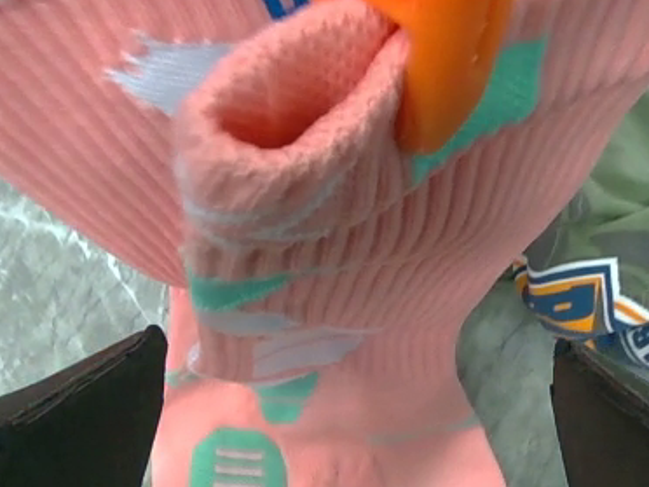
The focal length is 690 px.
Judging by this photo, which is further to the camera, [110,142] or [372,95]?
[110,142]

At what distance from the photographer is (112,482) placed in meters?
0.124

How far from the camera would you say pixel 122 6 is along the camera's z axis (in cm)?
10.0

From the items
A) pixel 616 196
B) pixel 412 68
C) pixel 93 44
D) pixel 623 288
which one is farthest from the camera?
pixel 616 196

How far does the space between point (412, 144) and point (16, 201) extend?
1.252 feet

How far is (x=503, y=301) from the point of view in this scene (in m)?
0.375

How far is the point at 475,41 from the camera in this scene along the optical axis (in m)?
0.074

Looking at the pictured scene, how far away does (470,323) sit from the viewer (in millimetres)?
371

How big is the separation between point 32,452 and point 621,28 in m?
0.101

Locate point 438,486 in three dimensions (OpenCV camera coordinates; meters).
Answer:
(0.051, 0.108, 0.296)

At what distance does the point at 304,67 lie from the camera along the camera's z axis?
0.265 feet

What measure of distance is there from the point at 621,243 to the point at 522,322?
12.9 cm

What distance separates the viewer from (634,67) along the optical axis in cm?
9.8

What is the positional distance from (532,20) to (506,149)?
0.026 metres

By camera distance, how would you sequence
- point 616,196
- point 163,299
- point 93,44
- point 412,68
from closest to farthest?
1. point 412,68
2. point 93,44
3. point 616,196
4. point 163,299

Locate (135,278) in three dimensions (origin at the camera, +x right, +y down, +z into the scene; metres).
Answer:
(-0.106, 0.020, 0.395)

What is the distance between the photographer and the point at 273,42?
0.079m

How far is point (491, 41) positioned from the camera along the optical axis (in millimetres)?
75

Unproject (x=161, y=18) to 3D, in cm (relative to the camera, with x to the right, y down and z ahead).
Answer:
(-2.3, -3.2, 10.2)

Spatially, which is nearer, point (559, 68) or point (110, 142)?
point (559, 68)

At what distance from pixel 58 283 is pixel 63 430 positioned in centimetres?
30.9

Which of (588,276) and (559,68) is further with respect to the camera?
(588,276)
